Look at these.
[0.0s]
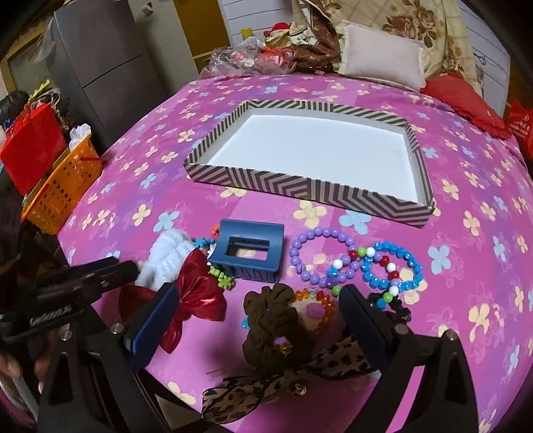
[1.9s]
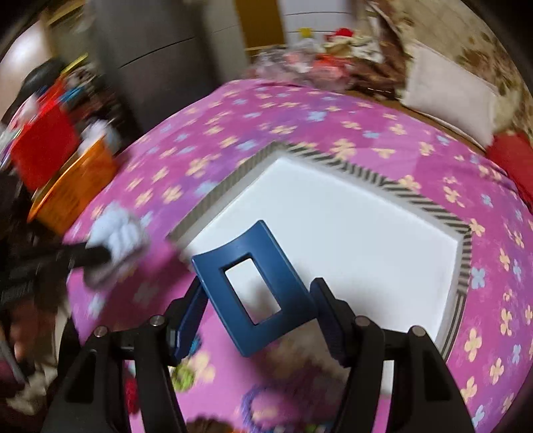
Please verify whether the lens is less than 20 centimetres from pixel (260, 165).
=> Nope.
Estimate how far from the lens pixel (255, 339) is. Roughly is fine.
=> Approximately 9 centimetres.
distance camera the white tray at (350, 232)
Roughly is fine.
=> Approximately 23 centimetres.
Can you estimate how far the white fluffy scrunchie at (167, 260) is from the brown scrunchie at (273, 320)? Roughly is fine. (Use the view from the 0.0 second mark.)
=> Approximately 12 centimetres.
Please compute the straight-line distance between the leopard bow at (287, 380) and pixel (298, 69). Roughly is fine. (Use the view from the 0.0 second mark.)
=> Approximately 105 centimetres.
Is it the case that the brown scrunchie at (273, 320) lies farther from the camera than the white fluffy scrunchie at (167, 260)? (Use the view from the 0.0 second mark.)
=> Nope.
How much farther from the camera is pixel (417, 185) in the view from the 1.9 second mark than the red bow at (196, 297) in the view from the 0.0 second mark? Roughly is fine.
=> 7 centimetres.
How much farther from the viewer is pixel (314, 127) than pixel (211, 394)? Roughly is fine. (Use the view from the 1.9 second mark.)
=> Approximately 24 centimetres.
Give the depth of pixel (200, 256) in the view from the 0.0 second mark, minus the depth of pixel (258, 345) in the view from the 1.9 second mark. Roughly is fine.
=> 9 centimetres.
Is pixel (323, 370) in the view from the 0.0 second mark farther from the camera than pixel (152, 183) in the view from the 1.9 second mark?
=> Nope.
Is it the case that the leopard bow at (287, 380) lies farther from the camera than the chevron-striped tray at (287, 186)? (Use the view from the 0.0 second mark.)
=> Nope.
